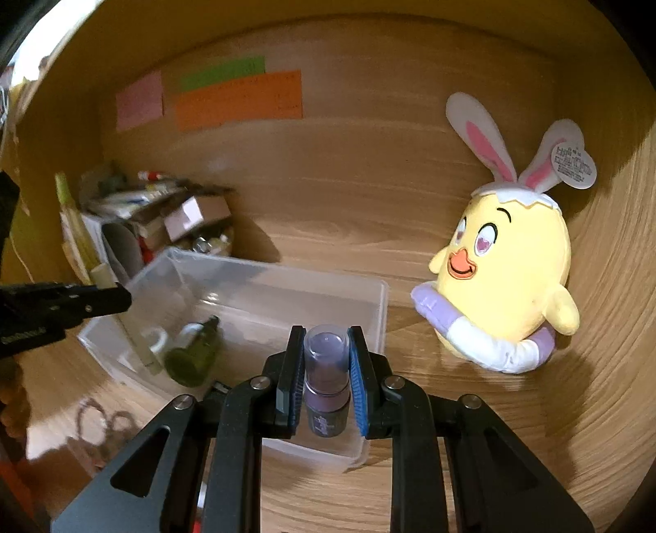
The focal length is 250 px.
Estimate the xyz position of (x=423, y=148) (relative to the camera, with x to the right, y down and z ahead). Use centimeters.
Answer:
(11.6, -14.3, 25.3)

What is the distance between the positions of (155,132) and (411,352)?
502 mm

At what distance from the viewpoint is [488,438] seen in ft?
0.16

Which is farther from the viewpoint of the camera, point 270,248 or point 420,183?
point 270,248

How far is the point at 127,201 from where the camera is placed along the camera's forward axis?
0.27m

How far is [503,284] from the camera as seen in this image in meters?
0.16

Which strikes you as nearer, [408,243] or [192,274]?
[192,274]

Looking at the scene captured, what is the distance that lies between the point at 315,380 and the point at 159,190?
14.02 inches

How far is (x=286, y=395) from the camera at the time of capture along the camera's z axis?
70mm

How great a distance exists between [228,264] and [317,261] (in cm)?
15.0

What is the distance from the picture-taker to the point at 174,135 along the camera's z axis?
0.31m

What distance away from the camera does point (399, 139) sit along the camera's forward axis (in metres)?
0.26

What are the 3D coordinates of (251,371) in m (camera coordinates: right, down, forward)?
(-0.072, 0.099, 0.231)

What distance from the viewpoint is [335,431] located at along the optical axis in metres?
0.13

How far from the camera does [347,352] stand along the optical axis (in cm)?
10.5

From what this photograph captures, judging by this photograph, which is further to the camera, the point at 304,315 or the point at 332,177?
the point at 332,177

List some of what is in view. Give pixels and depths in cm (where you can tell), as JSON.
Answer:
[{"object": "purple bottle", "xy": [327, 381], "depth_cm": 10.6}, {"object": "clear bin", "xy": [379, 312]}]

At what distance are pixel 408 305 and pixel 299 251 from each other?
0.572 feet
